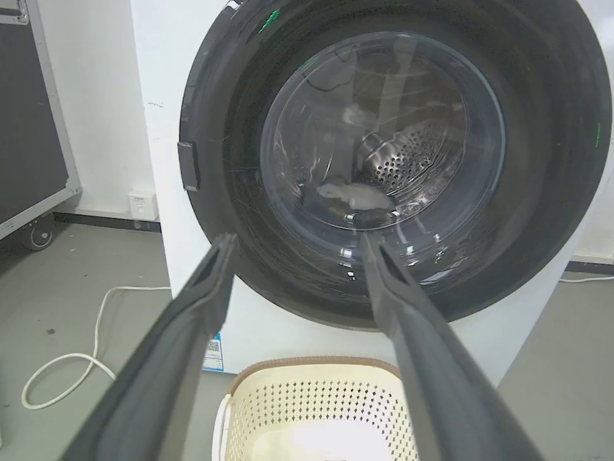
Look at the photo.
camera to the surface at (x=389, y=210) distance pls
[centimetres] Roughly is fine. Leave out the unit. 47
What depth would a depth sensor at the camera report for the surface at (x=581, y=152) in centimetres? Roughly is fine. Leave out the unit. 33
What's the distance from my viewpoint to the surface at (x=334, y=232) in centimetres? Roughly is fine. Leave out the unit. 49
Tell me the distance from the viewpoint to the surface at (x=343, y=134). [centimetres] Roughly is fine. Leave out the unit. 42
